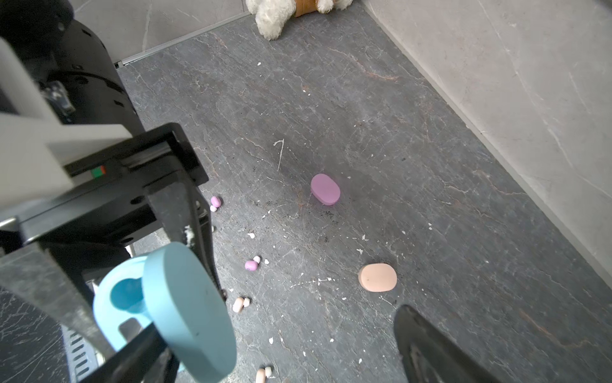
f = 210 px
Need the closer of the shut lilac case at pixel (325, 189) and the point at (186, 199) to the camera. Answer in JSON.
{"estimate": "point at (186, 199)"}
Would you say the point at (75, 316) or the shut peach case at pixel (376, 276) is farther from the camera? Answer in JSON.
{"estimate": "shut peach case at pixel (376, 276)"}
How far into the scene is the point at (294, 275), counting from the camera in centimeters? Answer in JSON.
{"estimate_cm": 37.1}
Let me know the depth of the point at (275, 144). [centimeters] Answer in JSON.
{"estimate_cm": 44.4}
Depth-wise, the point at (272, 148) or the point at (311, 275): which comes first? Answer in JSON.
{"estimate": "point at (311, 275)"}
Could you estimate how far the point at (429, 327) is from the camera in centimeters? Answer in JSON.
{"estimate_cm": 7.5}
Judging from the image, how far is the point at (75, 316) from the shut lilac case at pixel (325, 189) in centimeters? Answer in JSON.
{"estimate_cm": 34.0}
